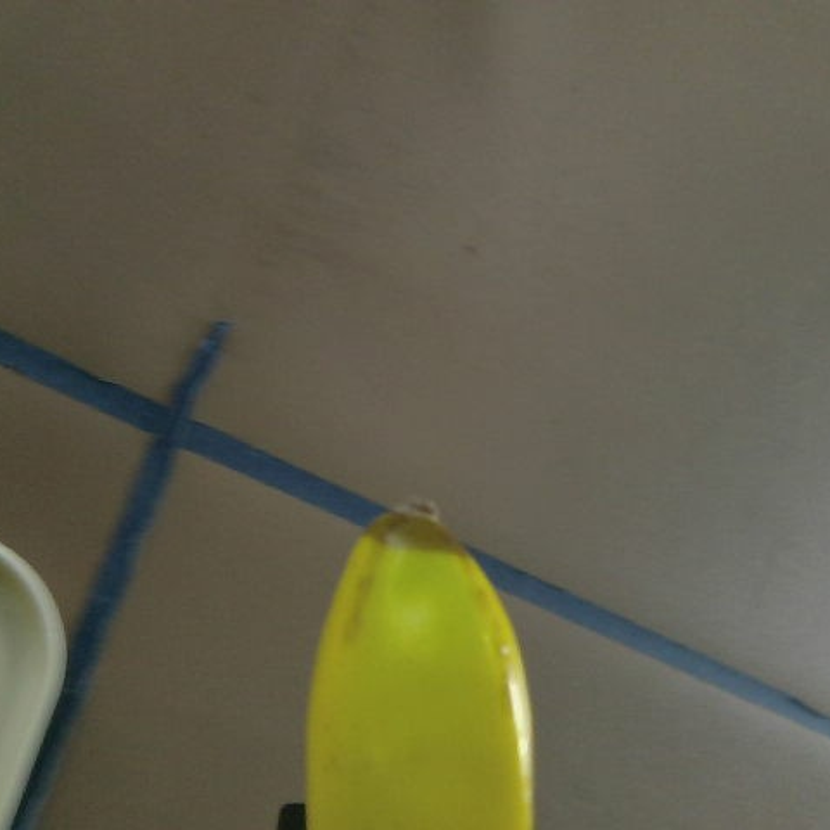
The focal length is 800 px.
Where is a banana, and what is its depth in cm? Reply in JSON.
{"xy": [419, 730], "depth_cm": 13.7}
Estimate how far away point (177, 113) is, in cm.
26.4
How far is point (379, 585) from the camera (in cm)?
15.3
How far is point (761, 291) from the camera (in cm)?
36.6
